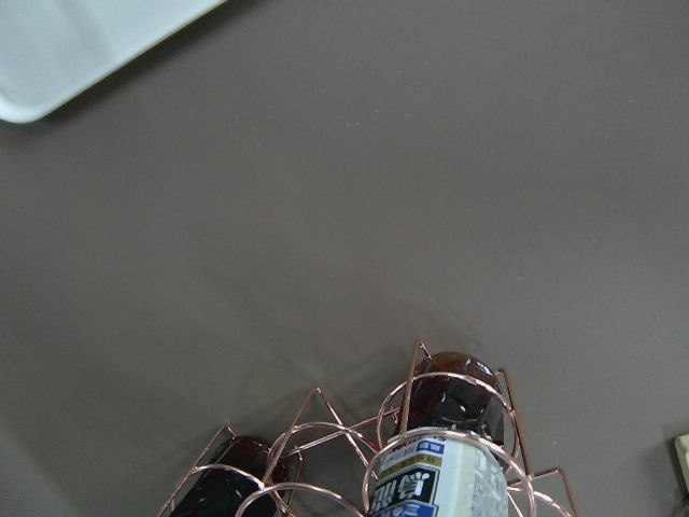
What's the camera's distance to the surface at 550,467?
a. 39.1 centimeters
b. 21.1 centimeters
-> a
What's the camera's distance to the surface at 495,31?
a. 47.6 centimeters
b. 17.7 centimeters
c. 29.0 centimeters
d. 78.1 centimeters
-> c
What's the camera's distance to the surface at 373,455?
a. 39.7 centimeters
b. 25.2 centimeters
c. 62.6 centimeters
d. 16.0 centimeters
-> a
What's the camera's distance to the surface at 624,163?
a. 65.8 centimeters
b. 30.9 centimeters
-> b
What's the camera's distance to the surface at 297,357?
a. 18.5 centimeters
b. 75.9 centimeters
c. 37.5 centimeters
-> c
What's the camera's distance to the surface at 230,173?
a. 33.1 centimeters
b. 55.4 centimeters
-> a
